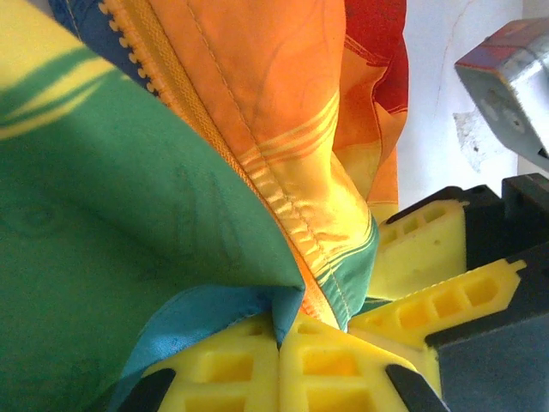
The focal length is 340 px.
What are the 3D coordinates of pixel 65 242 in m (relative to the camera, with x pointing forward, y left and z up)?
(0.075, 0.047, -0.008)

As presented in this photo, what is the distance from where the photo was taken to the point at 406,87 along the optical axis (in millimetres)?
177

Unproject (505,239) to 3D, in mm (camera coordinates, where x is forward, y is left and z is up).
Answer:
(151, -104, -15)

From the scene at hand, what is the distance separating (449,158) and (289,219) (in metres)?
0.28

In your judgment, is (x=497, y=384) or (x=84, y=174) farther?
(x=497, y=384)

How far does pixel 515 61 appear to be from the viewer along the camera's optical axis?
0.323ft

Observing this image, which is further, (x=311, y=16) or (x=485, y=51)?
(x=485, y=51)

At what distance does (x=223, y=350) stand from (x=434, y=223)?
11.9 centimetres

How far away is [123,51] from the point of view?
0.07m

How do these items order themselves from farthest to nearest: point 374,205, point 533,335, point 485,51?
1. point 374,205
2. point 485,51
3. point 533,335

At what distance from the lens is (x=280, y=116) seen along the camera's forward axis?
7.7cm

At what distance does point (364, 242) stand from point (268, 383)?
0.06 metres

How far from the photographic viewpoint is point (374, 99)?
0.536ft

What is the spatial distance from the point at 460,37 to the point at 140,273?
349 mm

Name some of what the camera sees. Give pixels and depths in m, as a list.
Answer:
- zipper tape (149, 74): 0.070 m

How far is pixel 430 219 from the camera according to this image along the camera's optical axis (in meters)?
0.16

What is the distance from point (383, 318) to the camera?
4.85 inches

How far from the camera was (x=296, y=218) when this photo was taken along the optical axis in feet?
0.28
